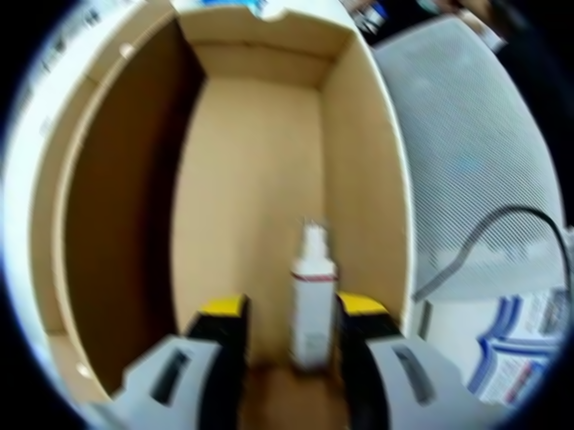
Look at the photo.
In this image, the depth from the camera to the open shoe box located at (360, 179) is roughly 112 mm.
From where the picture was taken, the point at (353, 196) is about 120 mm away.
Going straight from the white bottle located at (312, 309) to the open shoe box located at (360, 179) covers 91 mm.
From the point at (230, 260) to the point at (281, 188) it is 70 mm.
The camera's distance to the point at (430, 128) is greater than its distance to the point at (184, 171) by 58 mm.
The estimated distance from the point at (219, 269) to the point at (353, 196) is 109 mm.
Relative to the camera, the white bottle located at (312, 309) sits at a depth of 117 mm.
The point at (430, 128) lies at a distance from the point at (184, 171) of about 295 mm.
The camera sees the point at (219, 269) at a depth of 132 mm.
